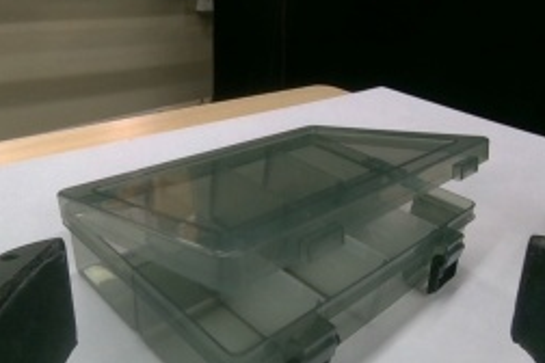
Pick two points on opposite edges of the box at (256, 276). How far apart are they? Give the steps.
Real size ≈ 19.4 cm
Edge pixels: (118, 312), (466, 223)
Size in the image = √((466 − 118)² + (312 − 223)²) = 359 px
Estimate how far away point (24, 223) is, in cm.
28.8
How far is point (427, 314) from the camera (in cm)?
24.9
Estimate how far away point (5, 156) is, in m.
0.417
